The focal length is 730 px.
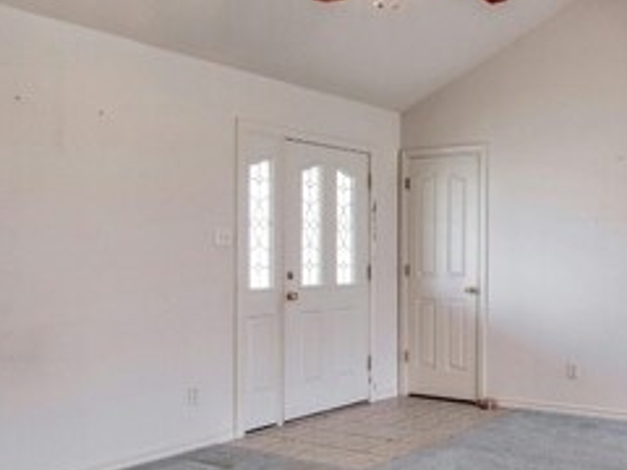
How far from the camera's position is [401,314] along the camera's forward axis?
21.1 feet

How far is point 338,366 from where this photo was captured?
5.93 meters

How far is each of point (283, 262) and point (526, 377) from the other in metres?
2.07

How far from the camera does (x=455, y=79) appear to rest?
6.05 metres

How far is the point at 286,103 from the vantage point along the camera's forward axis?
5591 millimetres

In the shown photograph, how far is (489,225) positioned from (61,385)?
3.19 m

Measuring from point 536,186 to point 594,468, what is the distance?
238 centimetres

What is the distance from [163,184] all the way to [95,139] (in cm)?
47

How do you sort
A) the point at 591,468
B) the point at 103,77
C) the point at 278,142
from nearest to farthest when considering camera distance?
the point at 591,468 → the point at 103,77 → the point at 278,142

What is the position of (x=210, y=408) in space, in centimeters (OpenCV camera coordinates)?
(-61, 114, 510)

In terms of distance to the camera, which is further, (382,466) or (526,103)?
(526,103)

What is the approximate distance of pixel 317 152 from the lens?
583 cm

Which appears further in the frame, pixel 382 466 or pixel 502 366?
pixel 502 366

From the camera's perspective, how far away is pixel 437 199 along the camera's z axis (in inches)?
244

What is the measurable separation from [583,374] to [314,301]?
214 centimetres

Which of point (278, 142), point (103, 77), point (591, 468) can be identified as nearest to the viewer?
point (591, 468)

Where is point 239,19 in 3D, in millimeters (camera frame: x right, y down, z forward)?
(-380, -1283, 4719)

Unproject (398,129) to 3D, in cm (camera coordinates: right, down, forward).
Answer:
(78, -92, 648)

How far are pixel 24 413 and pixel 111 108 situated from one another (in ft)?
5.68

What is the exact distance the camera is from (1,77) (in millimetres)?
4284

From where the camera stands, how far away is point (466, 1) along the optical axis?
5.03 meters

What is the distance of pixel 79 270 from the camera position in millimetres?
4525

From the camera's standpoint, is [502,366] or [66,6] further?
[502,366]
